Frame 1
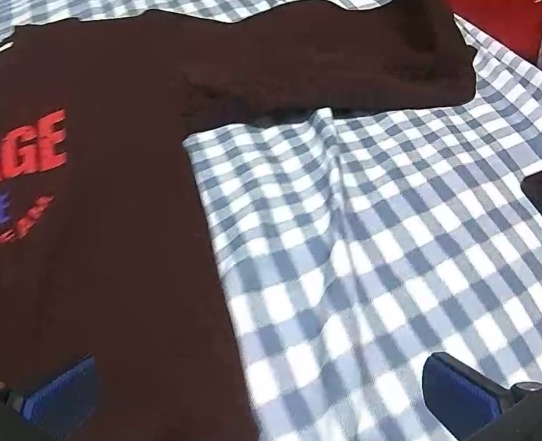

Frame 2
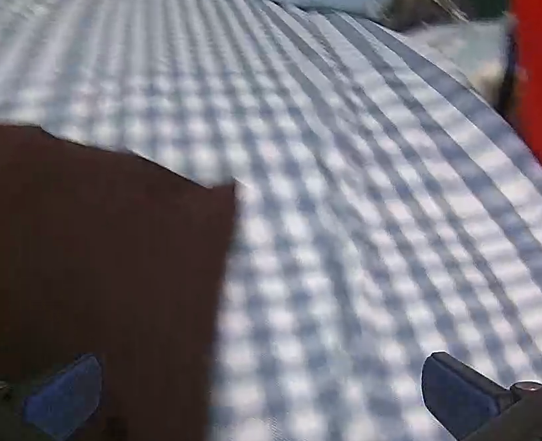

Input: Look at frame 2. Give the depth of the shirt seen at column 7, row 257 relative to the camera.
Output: 29.3 centimetres.
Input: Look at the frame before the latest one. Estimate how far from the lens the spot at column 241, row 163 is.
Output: 43.7 centimetres.
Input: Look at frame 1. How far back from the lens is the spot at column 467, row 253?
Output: 37.6 centimetres.
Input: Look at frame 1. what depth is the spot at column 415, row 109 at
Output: 48.7 centimetres.
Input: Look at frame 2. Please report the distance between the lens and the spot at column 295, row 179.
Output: 41.2 centimetres.
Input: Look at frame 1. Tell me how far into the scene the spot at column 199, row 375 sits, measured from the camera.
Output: 29.9 centimetres.
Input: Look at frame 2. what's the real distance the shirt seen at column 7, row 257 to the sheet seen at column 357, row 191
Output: 27.5 centimetres.
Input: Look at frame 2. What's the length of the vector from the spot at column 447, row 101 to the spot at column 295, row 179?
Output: 26.8 centimetres.
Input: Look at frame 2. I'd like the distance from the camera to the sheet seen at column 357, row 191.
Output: 41.2 centimetres.
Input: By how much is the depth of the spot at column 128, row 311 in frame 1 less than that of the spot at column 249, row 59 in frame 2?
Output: 28.6 centimetres.
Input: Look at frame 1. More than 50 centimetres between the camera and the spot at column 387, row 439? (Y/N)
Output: N.
